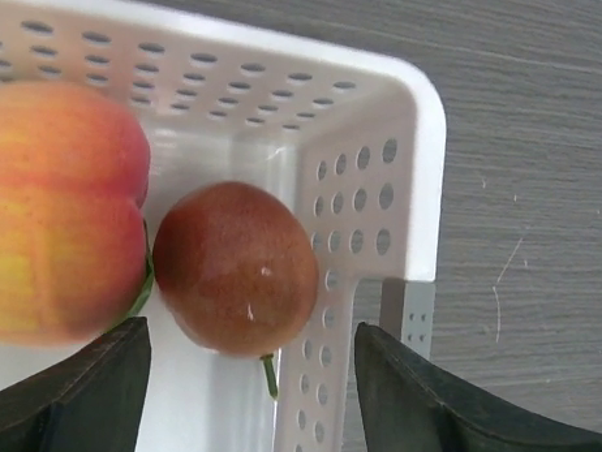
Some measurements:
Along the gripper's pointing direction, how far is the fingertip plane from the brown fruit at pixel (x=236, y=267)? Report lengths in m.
In the gripper's forward direction, the gap from the tips to the brown fruit at pixel (x=236, y=267) measures 0.023 m.
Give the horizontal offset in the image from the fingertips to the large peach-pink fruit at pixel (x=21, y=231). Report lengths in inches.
In the left-right direction, the large peach-pink fruit at pixel (x=21, y=231) is displaced from the claw by 2.2 in left.
